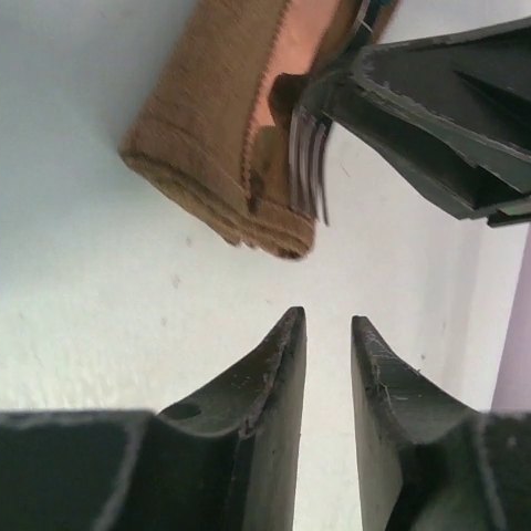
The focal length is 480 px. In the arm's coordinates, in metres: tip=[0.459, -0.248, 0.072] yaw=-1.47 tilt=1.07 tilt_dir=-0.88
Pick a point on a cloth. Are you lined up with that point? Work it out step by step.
Cloth: pixel (206, 143)
Spot straight below the gripper: (197, 283)
Offset right in the image ~ -0.011 m
Offset up in the image ~ 0.054 m
Image right, in the arm's axes = (cos(yaw), sin(yaw)) = (cos(-1.47), sin(-1.47)) = (0.101, -0.995)
Image up, in the arm's axes = (-sin(yaw), cos(yaw)) = (0.995, 0.101)
Move = offset right * image right + offset up * image up = -0.011 * (0.101, -0.995) + 0.054 * (0.995, 0.101) = (0.053, 0.016) m
Target = tip + move = (0.459, -0.248) + (0.053, 0.016) = (0.512, -0.232) m
Length of the move = sqrt(0.053**2 + 0.016**2) = 0.055 m
Lined up (within 0.02 m)? 0.055 >= 0.02, so no
